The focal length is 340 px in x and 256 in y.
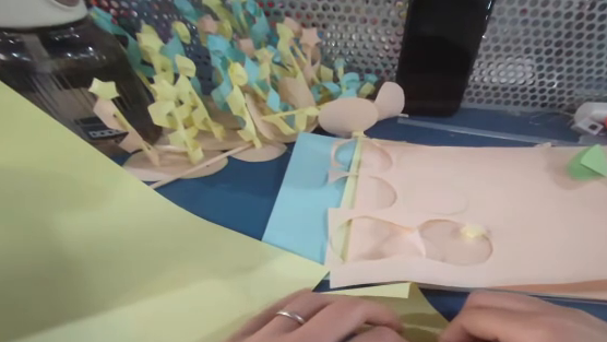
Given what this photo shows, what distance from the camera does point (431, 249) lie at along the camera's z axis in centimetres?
22.6

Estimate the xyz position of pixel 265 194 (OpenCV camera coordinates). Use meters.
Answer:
(-0.032, 0.027, 0.303)

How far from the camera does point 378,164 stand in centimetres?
32.7

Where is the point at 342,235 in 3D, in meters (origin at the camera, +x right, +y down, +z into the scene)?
(0.028, 0.061, 0.244)

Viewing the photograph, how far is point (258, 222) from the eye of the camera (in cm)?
26.9

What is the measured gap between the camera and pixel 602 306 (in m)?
0.174

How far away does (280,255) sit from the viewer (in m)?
0.231

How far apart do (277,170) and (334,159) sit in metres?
0.054

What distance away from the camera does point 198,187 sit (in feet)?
1.036

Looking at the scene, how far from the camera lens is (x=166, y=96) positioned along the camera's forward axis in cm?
29.1

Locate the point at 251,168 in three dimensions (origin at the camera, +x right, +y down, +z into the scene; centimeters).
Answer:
(-4.6, 0.0, 34.1)

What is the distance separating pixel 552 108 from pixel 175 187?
0.434m

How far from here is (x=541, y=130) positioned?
1.253 ft

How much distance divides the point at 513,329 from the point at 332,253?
130mm

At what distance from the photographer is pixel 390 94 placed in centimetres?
39.1

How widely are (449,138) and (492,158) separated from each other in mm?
54
